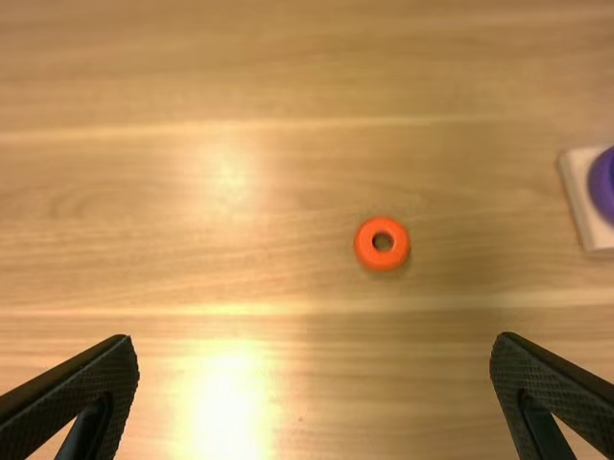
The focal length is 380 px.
How much deeper does pixel (x=560, y=280) sit in the image than pixel (x=528, y=424)? -> 22.9 centimetres.
How much deeper does pixel (x=140, y=157) sit in the image than pixel (x=196, y=364)? -> 4.7 centimetres.
How much deeper does pixel (x=77, y=69) sit in the image than pixel (x=488, y=439)? -> 9.3 centimetres.
